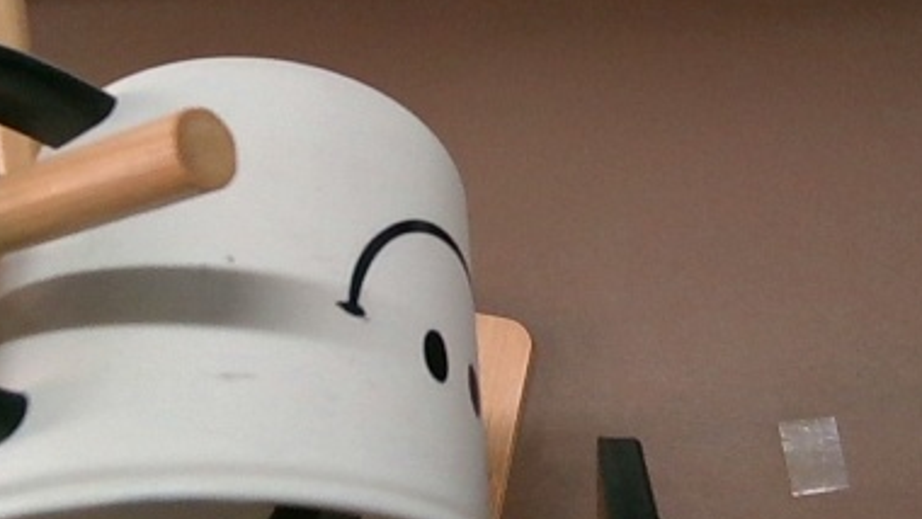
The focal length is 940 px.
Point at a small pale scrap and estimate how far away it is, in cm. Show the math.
Location: (814, 454)
Opposite edges: (806, 419), (821, 493)
Span in pixels = sqrt((821 - 806)^2 + (493 - 419)^2) = 76 px
Actual span: about 3.0 cm
Distance = focal length * actual span / span in pixels = 940 * 3.0 / 76 = 37.1 cm
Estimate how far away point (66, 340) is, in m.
0.134
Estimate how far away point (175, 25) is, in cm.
51.3
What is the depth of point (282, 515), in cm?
13.4
